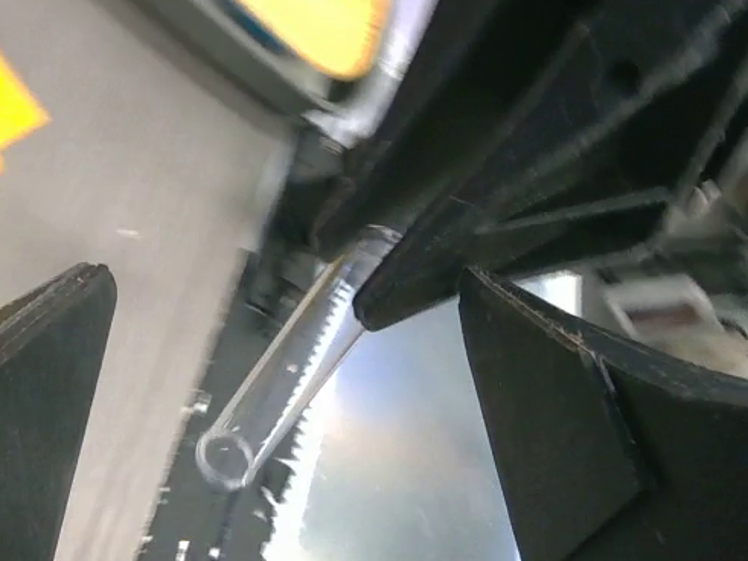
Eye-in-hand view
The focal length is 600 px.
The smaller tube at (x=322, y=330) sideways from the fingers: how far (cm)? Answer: Roughly 1.0 centimetres right for the smaller tube at (x=322, y=330).
